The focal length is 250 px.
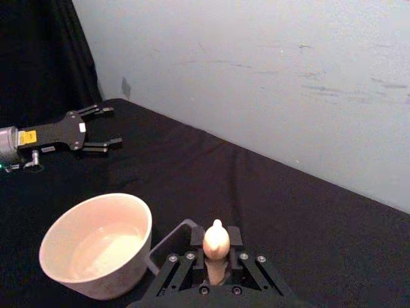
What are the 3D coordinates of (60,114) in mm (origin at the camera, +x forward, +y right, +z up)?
(984, -564, 156)

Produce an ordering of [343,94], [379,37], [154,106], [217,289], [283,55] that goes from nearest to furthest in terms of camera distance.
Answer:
1. [217,289]
2. [379,37]
3. [343,94]
4. [283,55]
5. [154,106]

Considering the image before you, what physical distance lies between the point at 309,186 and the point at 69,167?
1.633 ft

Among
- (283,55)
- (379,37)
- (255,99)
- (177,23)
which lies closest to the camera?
(379,37)

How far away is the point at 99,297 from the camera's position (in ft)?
0.957

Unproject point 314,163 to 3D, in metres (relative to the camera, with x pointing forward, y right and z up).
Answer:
(0.454, 0.200, -0.016)

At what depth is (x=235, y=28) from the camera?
0.445 metres

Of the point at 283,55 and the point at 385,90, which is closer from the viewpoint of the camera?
the point at 385,90

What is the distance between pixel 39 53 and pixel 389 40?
39.31 inches

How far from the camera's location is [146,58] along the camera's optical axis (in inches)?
27.07

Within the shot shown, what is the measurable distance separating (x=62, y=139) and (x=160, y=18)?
363mm

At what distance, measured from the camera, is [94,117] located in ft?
1.458

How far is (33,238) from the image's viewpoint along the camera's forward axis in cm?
39.2

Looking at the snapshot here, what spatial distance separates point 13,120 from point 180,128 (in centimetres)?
64.7

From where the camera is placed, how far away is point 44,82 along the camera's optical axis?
909 mm

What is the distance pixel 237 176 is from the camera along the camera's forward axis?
474 millimetres

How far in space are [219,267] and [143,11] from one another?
63.5 cm

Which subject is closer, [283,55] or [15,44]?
[283,55]

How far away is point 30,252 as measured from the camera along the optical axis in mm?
371

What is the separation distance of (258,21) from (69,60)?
748mm

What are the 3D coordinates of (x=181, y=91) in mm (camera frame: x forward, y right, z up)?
(642, -57, 160)

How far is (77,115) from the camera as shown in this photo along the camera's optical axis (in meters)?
0.422

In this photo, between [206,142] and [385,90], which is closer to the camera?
[385,90]
